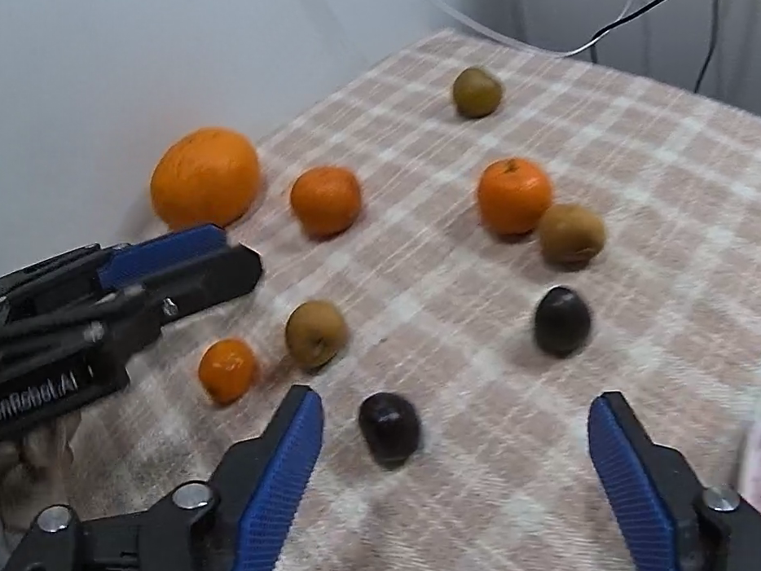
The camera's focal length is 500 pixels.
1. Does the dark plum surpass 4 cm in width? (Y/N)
N
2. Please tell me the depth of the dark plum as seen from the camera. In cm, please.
16.4 cm
